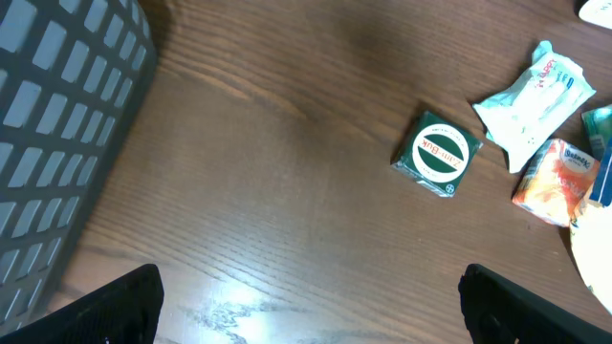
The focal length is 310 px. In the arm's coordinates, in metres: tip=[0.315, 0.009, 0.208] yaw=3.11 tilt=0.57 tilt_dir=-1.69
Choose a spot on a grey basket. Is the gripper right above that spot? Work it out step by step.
Grey basket: at (77, 51)
Where the gripper would land: (293, 229)
Gap right in the picture ≈ -0.140 m
Gap up in the picture ≈ 0.118 m
Picture right, in the arm's axes = (cos(yaw), sin(yaw)) = (cos(3.11), sin(3.11)) = (-1.000, 0.032)
Picture up, in the arm's axes = (-sin(yaw), cos(yaw)) = (-0.032, -1.000)
Move = gap right * picture right + gap up * picture up = -0.140 * (-1.000, 0.032) + 0.118 * (-0.032, -1.000) = (0.136, -0.122) m
New position = tip + move = (0.315, 0.009) + (0.136, -0.122) = (0.451, -0.113) m
Distance to move = sqrt(0.136^2 + (-0.122)^2) = 0.183 m
Lined up (within 0.02 m)? 0.183 >= 0.02, so no
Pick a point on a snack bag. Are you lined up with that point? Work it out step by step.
Snack bag: at (561, 172)
Where the gripper would land: (293, 229)
Gap right in the picture ≈ 0.257 m
Gap up in the picture ≈ 0.059 m
Picture right, in the arm's axes = (cos(yaw), sin(yaw)) = (cos(3.11), sin(3.11)) = (-1.000, 0.032)
Picture up, in the arm's axes = (-sin(yaw), cos(yaw)) = (-0.032, -1.000)
Move = gap right * picture right + gap up * picture up = 0.257 * (-1.000, 0.032) + 0.059 * (-0.032, -1.000) = (-0.259, -0.051) m
New position = tip + move = (0.315, 0.009) + (-0.259, -0.051) = (0.056, -0.042) m
Distance to move = sqrt((-0.259)^2 + (-0.051)^2) = 0.264 m
Lined up (within 0.02 m)? 0.264 >= 0.02, so no
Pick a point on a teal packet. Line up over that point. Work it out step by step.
Teal packet: at (596, 118)
Where the gripper would land: (293, 229)
Gap right in the picture ≈ 0.308 m
Gap up in the picture ≈ 0.118 m
Picture right, in the arm's axes = (cos(yaw), sin(yaw)) = (cos(3.11), sin(3.11)) = (-1.000, 0.032)
Picture up, in the arm's axes = (-sin(yaw), cos(yaw)) = (-0.032, -1.000)
Move = gap right * picture right + gap up * picture up = 0.308 * (-1.000, 0.032) + 0.118 * (-0.032, -1.000) = (-0.312, -0.108) m
New position = tip + move = (0.315, 0.009) + (-0.312, -0.108) = (0.003, -0.099) m
Distance to move = sqrt((-0.312)^2 + (-0.108)^2) = 0.330 m
Lined up before the move (within 0.02 m)? 0.330 >= 0.02, so no
